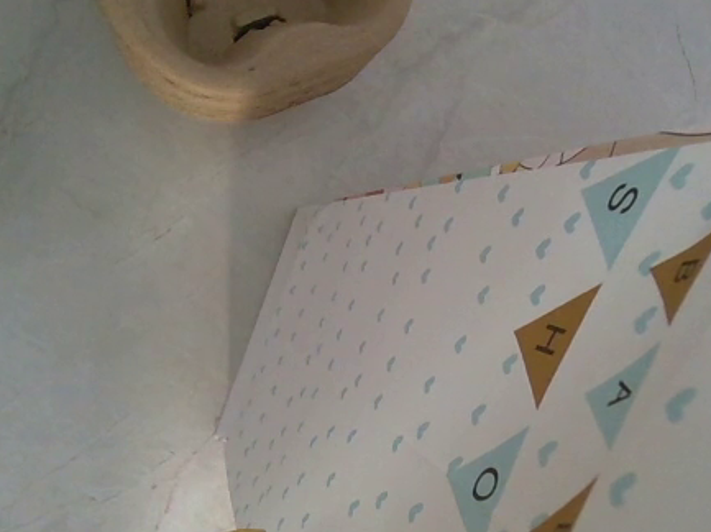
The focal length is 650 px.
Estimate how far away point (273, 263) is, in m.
0.29
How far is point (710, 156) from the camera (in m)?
0.08
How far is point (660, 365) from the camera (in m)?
0.07
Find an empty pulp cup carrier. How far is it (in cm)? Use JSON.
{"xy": [248, 9], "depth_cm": 24.6}
